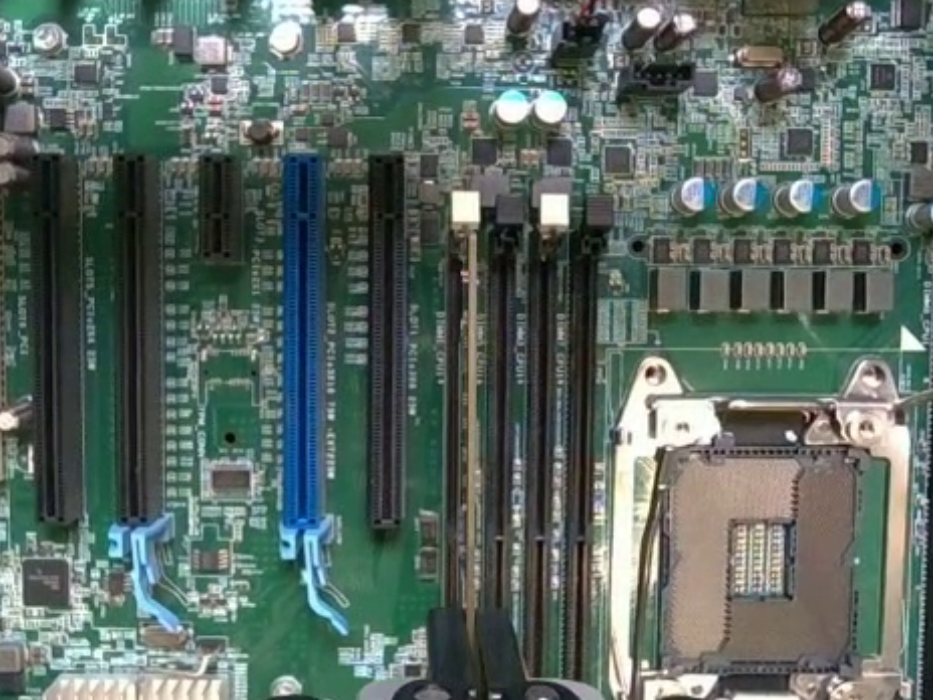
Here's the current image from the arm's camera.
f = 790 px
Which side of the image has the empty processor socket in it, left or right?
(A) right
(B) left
A
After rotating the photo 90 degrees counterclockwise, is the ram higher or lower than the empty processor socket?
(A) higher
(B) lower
B
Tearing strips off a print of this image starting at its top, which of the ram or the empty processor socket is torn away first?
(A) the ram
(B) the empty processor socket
A
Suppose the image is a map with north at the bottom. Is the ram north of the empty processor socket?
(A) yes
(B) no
B
